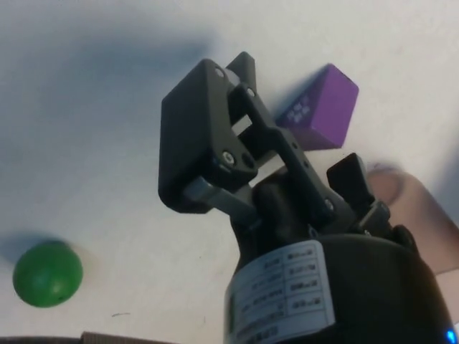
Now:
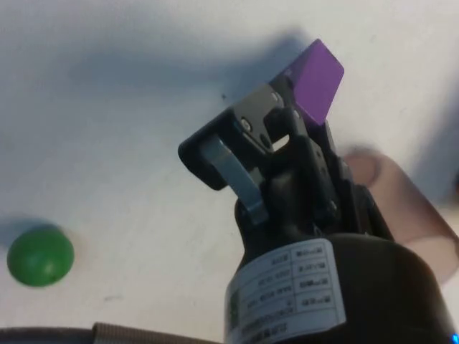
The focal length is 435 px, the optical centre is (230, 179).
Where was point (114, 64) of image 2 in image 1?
[127, 78]
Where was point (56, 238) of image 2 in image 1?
[64, 256]
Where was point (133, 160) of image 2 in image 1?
[144, 176]
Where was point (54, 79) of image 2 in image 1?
[64, 93]
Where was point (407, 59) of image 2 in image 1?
[434, 74]
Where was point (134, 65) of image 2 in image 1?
[148, 79]
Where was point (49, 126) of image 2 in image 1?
[59, 141]
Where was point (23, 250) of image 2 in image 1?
[30, 269]
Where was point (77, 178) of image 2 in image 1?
[86, 194]
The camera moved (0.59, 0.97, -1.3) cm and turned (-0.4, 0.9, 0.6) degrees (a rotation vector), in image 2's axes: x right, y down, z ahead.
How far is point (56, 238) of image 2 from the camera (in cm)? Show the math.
In image 1: (64, 256)
Lens distortion: small
Without the rotation = (64, 256) rotated by (0.4, -0.9, -0.6) degrees = (57, 255)
Parallax in y = 255 - 238 = 17 px
Pixels from centre = 255 - 179 = 76 px
Depth = (focal length * move down - pixels from centre * move ahead) / parallax = (435 * 0.97 - 76 * (-1.3)) / 17 = (421.95 - (-98.8)) / 17 = 520.75 / 17 = 30.6 cm
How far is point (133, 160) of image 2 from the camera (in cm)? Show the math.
In image 1: (144, 176)
Lens distortion: small
Without the rotation = (144, 176) rotated by (0.4, -0.9, -0.6) degrees = (137, 174)
Parallax in y = 174 - 160 = 14 px
Pixels from centre = 174 - 179 = -5 px
Depth = (focal length * move down - pixels from centre * move ahead) / parallax = (435 * 0.97 - (-5) * (-1.3)) / 14 = (421.95 - 6.5) / 14 = 415.45 / 14 = 29.7 cm
